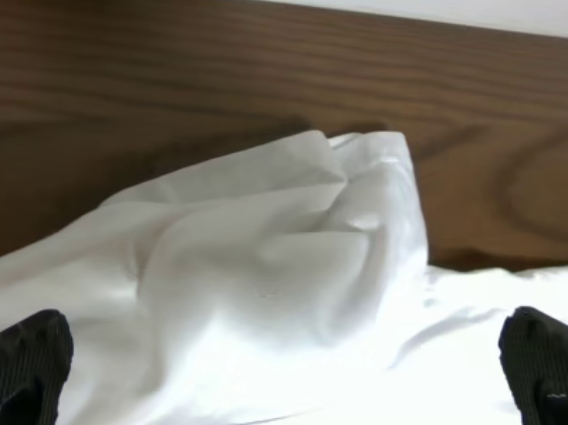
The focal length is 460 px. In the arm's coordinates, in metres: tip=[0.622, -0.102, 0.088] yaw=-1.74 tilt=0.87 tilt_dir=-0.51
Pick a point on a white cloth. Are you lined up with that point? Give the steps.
White cloth: pixel (258, 305)
Where the gripper would land if it went straight down: (213, 334)
Offset right in the picture ≈ 0.015 m
Offset up in the picture ≈ 0.010 m
Picture right, in the arm's axes = (cos(yaw), sin(yaw)) = (cos(-1.74), sin(-1.74)) = (-0.168, -0.986)
Picture up, in the arm's axes = (-sin(yaw), cos(yaw)) = (0.986, -0.168)
Move = offset right * picture right + offset up * picture up = 0.015 * (-0.168, -0.986) + 0.010 * (0.986, -0.168) = (0.007, -0.016) m
New position = tip + move = (0.622, -0.102) + (0.007, -0.016) = (0.629, -0.118) m
Distance to move = sqrt(0.007^2 + (-0.016)^2) = 0.017 m
Lined up (within 0.02 m)? 0.017 < 0.02, so yes
